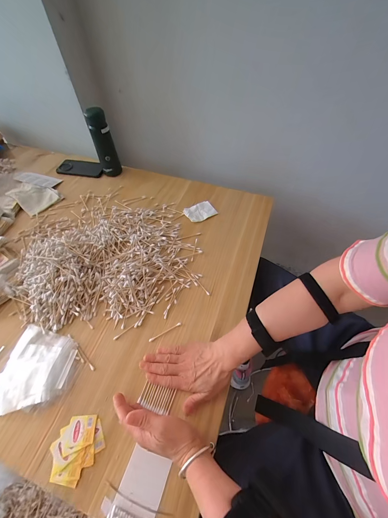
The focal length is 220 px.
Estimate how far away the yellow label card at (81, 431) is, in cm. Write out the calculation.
Opposite edges: (60, 431), (94, 431)
Real size ~ 5.6 cm
Apparent size = 94 - 60 = 34 px
Distance from the camera = focal length * real size / apparent size = 220 * 5.6 / 34 = 36.2 cm
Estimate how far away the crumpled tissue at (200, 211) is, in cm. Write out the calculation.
Opposite edges: (186, 217), (214, 207)
Real size ~ 8.3 cm
Apparent size = sqrt((214 - 186)**2 + (217 - 207)**2) = 30 px
Distance from the camera = focal length * real size / apparent size = 220 * 8.3 / 30 = 60.9 cm
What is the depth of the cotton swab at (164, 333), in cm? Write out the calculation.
Opposite edges: (148, 341), (181, 323)
Real size ~ 7.6 cm
Apparent size = sqrt((181 - 148)**2 + (341 - 323)**2) = 38 px
Distance from the camera = focal length * real size / apparent size = 220 * 7.6 / 38 = 44.0 cm
